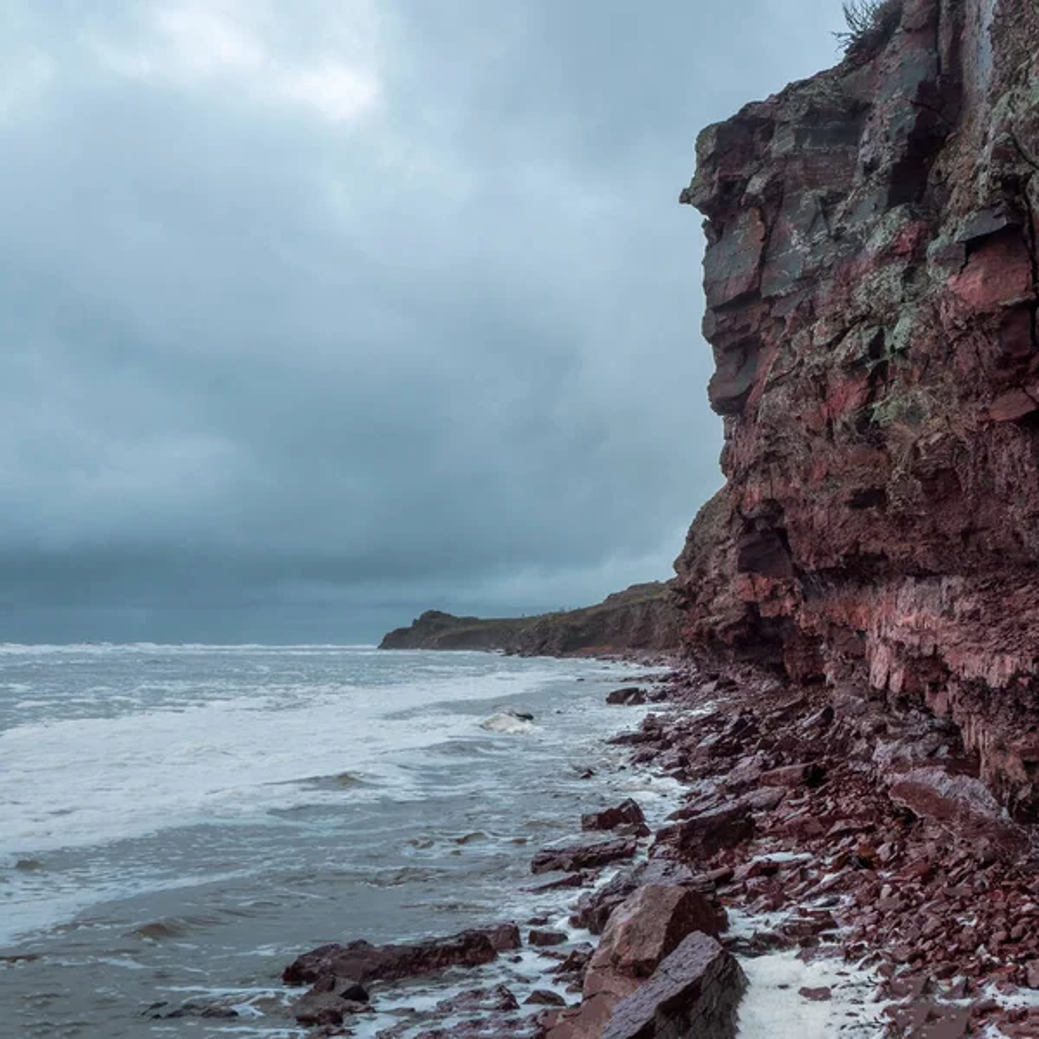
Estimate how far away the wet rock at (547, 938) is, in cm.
835.2
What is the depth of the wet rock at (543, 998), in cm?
698.8
